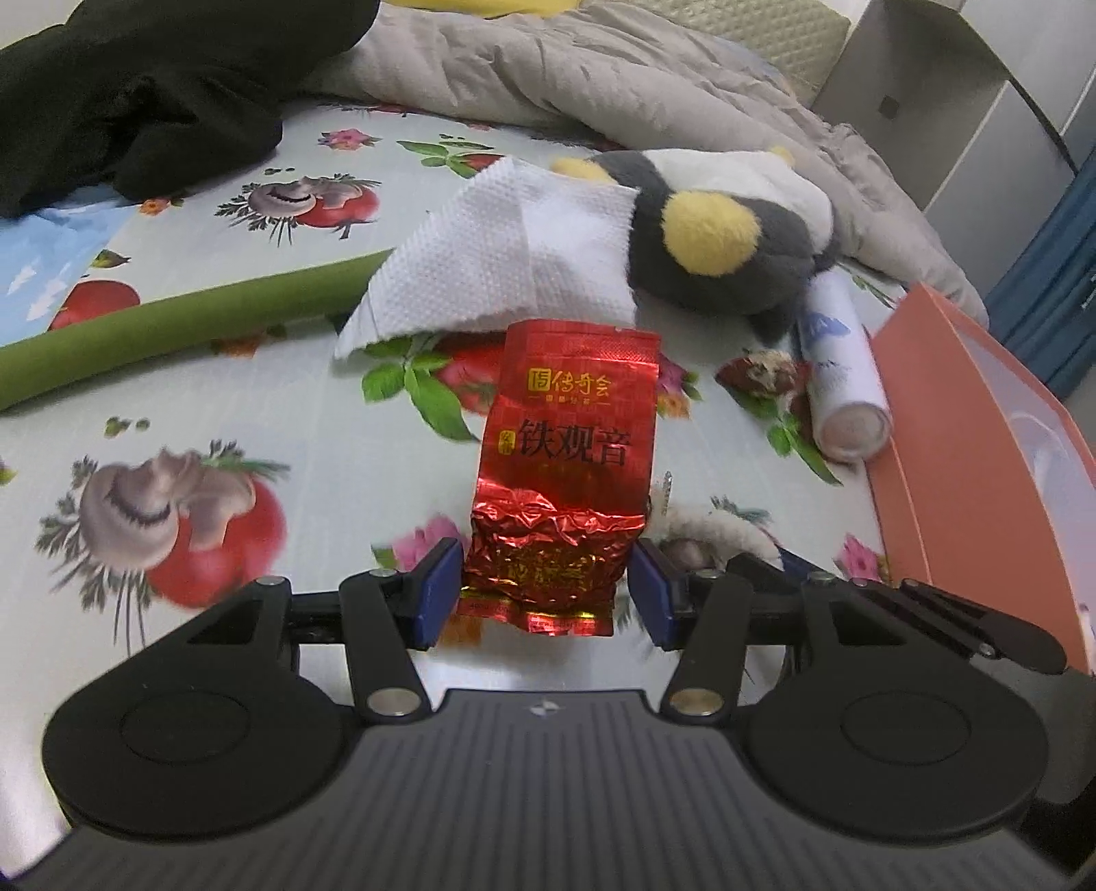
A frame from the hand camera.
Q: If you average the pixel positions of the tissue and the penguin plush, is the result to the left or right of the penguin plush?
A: Left
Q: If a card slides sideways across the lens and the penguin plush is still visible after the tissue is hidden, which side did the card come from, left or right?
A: Left
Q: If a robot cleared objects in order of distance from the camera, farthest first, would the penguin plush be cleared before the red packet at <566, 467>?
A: Yes
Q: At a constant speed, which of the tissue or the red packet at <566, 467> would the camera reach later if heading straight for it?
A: The tissue
